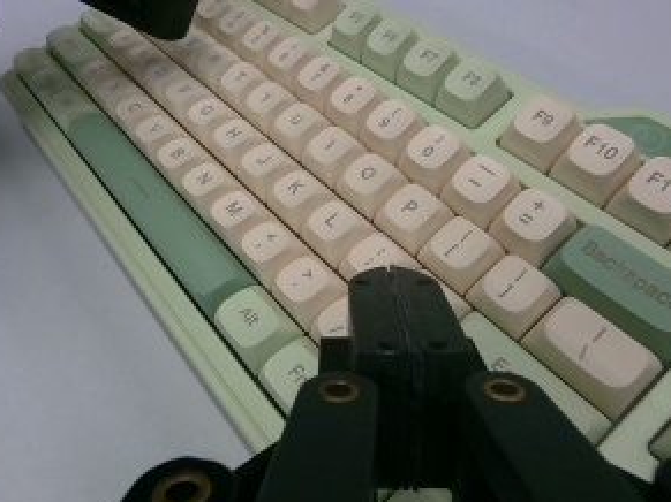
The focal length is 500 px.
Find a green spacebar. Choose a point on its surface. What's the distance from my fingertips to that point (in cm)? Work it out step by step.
Where the fingertips would meet: at (384, 314), depth ≈ 11.2 cm
Green spacebar: at (210, 275), depth ≈ 15.2 cm
Forward = object depth - fingertip depth = 15.2 - 11.2 = 4.0 cm
Right of the fingertips ≈ -4.9 cm
Down from the fingertips ≈ -0.9 cm
Total distance = √(forward² + right² + down²) = √(4.0² + (-4.9)² + (-0.9)²) = 6.4 cm
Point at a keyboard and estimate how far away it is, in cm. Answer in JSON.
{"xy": [289, 150], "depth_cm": 17.8}
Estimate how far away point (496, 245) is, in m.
0.14
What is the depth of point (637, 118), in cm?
15.1
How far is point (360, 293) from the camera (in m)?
0.10
